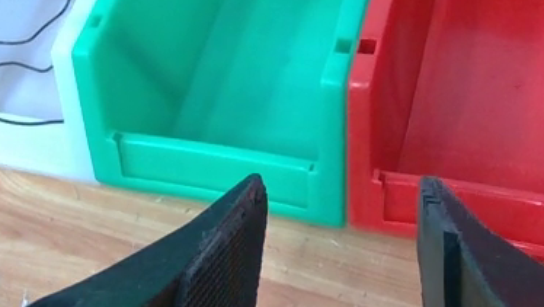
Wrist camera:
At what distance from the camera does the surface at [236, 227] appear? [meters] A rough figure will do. 0.11
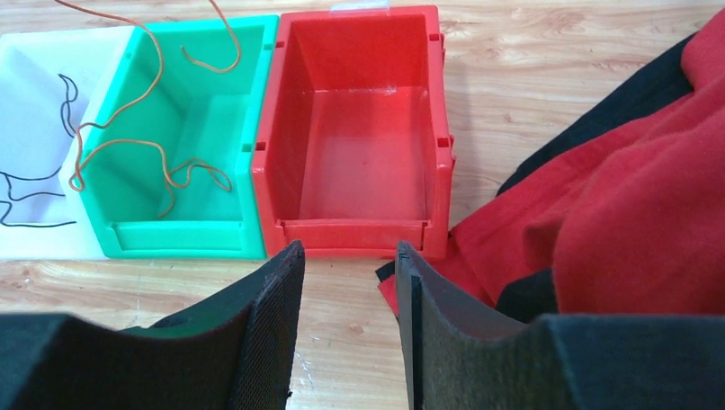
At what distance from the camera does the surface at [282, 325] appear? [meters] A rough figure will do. 0.10
